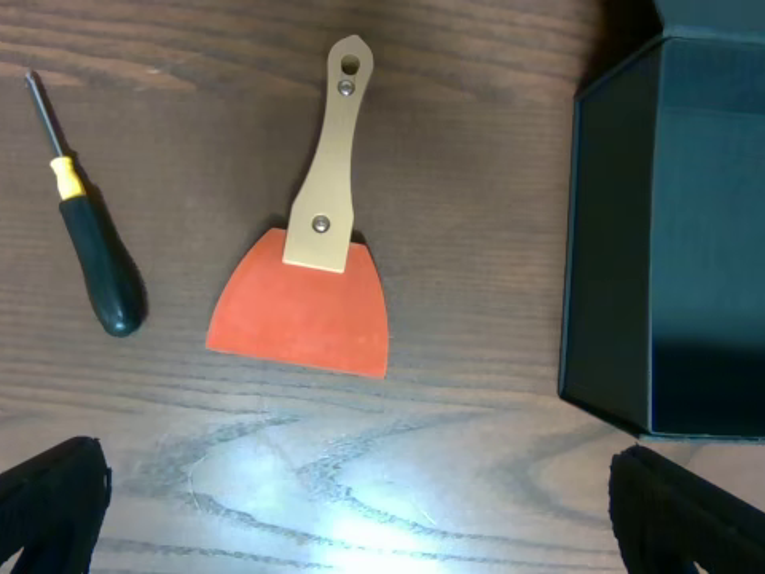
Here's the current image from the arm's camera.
The side of the gripper that the beige handle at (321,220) is on is the left.
The orange scraper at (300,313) is located 187 mm from the end effector's fingertips.
The approach depth from the fingertips to the beige handle is about 195 mm.
The lateral offset of the black screwdriver from the gripper fingertips is 130 mm to the left.
